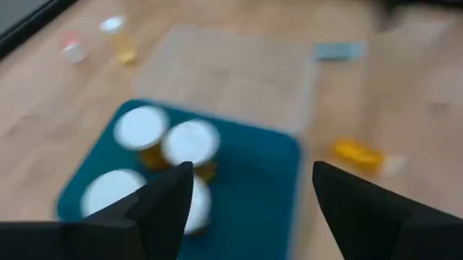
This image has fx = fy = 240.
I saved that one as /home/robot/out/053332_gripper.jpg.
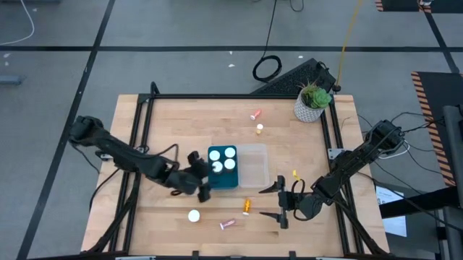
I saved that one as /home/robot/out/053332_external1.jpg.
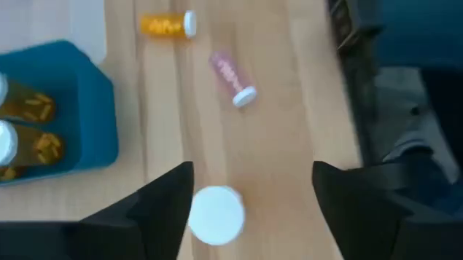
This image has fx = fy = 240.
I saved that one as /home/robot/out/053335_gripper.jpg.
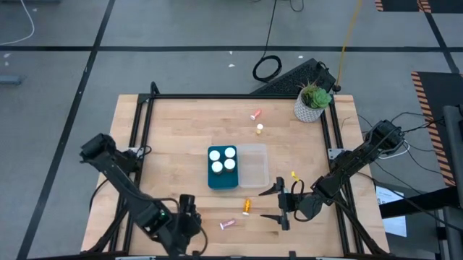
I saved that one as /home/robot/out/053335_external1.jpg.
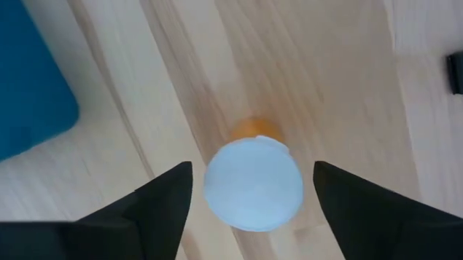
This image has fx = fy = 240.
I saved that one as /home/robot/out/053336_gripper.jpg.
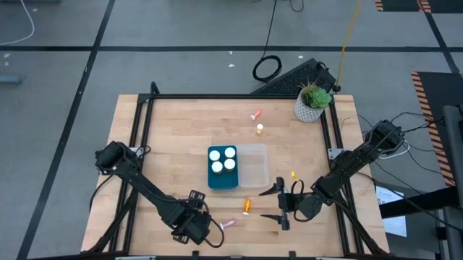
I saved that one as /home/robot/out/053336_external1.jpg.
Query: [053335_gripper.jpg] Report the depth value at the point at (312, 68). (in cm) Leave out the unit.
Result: 26.4
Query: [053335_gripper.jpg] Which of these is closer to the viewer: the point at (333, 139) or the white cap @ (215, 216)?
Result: white cap @ (215, 216)
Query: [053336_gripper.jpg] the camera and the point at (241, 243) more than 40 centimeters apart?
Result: no
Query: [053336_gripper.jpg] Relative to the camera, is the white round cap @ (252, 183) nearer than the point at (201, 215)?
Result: yes
